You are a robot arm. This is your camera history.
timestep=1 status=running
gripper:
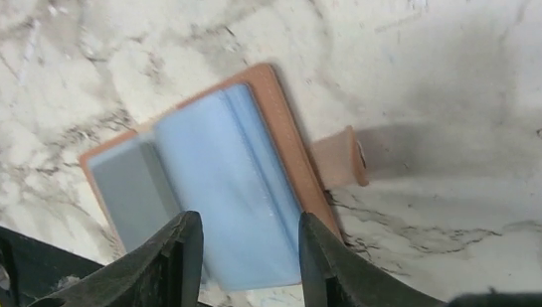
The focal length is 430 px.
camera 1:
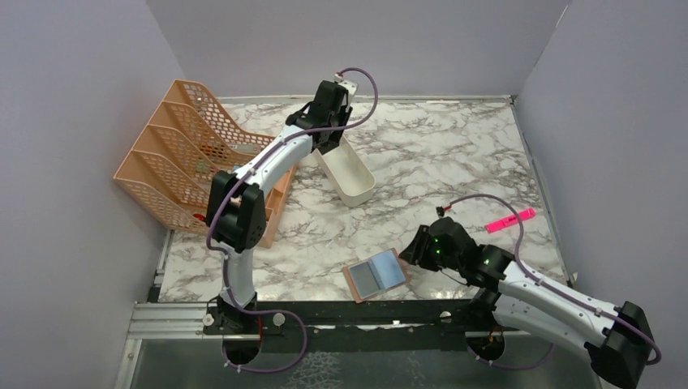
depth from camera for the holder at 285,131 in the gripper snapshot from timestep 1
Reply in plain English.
Looking through the camera, the holder at 285,131 in the gripper snapshot from timestep 1 is about 188 millimeters away.
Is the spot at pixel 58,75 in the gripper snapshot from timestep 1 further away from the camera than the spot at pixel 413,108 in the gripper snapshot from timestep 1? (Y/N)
Y.
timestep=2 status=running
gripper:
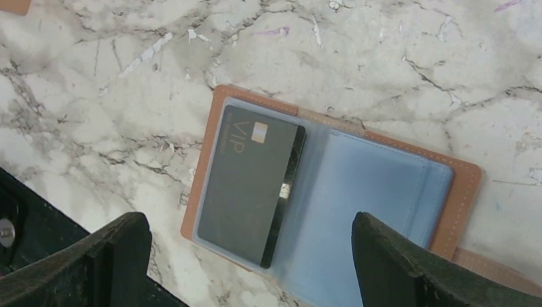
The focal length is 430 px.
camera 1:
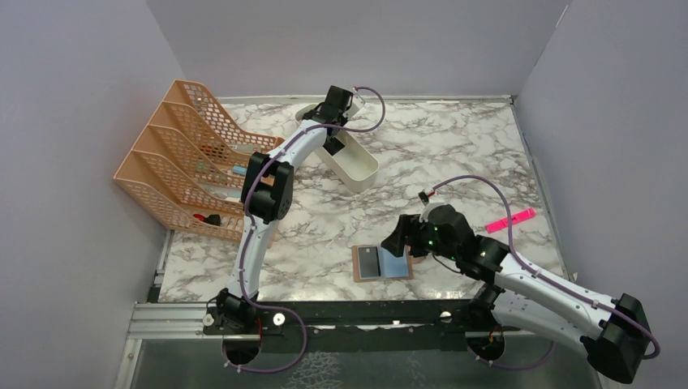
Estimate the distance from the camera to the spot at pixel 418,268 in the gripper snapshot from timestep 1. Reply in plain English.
The camera's distance to the spot at pixel 418,268 in the gripper snapshot from timestep 1 comes out to 179 millimeters.
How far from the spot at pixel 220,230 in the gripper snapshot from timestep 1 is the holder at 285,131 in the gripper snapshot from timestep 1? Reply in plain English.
Measured point to point, the holder at 285,131 in the gripper snapshot from timestep 1 and the spot at pixel 220,230 in the gripper snapshot from timestep 1 are 65 millimeters apart.
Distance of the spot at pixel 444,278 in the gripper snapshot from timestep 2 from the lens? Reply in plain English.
The depth of the spot at pixel 444,278 in the gripper snapshot from timestep 2 is 86 millimeters.
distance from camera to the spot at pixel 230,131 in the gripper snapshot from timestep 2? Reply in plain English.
The spot at pixel 230,131 in the gripper snapshot from timestep 2 appears at a camera distance of 258 millimeters.
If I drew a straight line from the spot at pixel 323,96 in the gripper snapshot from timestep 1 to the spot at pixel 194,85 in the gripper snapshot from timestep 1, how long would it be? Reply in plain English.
The real-world distance between the spot at pixel 323,96 in the gripper snapshot from timestep 1 and the spot at pixel 194,85 in the gripper snapshot from timestep 1 is approximately 70 millimeters.
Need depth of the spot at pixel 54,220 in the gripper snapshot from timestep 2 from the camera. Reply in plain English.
The range from the camera to the spot at pixel 54,220 in the gripper snapshot from timestep 2 is 374 millimeters.
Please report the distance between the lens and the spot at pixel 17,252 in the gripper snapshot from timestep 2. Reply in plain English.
Relative to the camera, the spot at pixel 17,252 in the gripper snapshot from timestep 2 sits at a depth of 401 millimeters.
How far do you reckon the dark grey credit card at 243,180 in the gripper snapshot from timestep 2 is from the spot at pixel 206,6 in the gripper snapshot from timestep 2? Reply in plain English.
In the real scene, the dark grey credit card at 243,180 in the gripper snapshot from timestep 2 and the spot at pixel 206,6 in the gripper snapshot from timestep 2 are separated by 116 millimeters, point to point.
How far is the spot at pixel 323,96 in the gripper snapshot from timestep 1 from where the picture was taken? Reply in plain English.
The spot at pixel 323,96 in the gripper snapshot from timestep 1 sits 180 millimeters from the camera.
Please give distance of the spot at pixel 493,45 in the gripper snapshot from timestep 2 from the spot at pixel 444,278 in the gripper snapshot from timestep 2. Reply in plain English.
distance from the spot at pixel 493,45 in the gripper snapshot from timestep 2 to the spot at pixel 444,278 in the gripper snapshot from timestep 2 is roughly 149 millimeters
